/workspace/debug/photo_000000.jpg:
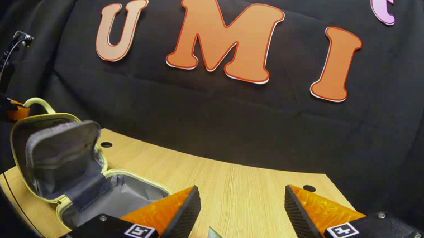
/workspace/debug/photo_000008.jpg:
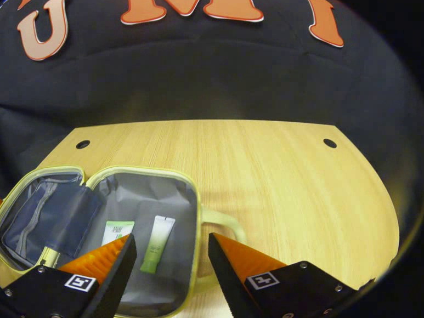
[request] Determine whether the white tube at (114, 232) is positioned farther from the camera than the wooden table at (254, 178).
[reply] no
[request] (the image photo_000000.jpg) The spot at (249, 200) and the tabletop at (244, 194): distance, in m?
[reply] 0.036
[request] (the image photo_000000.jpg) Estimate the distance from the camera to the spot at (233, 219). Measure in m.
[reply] 0.407
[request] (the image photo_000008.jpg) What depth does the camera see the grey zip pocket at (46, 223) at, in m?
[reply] 0.197
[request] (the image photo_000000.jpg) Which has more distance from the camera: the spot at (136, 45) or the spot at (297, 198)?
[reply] spot at (136, 45)
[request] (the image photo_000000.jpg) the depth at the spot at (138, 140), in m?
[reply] 0.759
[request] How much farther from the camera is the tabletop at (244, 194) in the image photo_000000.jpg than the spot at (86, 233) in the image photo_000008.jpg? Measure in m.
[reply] 0.303
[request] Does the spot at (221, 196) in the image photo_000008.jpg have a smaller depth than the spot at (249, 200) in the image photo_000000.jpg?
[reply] yes
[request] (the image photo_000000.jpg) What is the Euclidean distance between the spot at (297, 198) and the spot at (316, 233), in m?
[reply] 0.050
